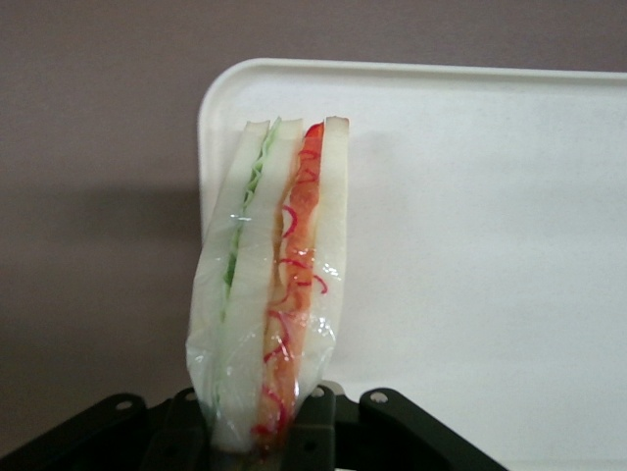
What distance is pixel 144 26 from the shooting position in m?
0.196

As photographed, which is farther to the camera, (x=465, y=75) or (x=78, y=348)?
(x=78, y=348)

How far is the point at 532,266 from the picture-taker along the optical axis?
228 millimetres

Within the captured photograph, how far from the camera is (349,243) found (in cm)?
22.0

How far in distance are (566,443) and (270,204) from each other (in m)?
0.261

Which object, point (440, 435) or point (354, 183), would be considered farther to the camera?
point (354, 183)

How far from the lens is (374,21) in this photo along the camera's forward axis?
0.658 ft

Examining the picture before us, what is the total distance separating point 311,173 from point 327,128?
0.031m

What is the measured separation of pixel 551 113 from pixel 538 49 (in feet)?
0.115

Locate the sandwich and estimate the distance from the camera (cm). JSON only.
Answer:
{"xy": [275, 284], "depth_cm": 12.0}

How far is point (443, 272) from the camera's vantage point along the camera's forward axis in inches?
8.91

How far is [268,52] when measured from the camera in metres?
0.201

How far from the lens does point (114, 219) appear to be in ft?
0.704

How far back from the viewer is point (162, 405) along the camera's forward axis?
0.108 meters

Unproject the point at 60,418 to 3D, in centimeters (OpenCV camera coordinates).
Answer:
(-16.1, 11.2, 23.8)

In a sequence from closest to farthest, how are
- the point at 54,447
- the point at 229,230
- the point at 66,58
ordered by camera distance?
the point at 54,447
the point at 229,230
the point at 66,58

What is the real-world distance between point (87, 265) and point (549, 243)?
0.272 meters

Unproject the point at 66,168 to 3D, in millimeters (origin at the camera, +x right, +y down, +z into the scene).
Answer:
(-138, -40, 208)
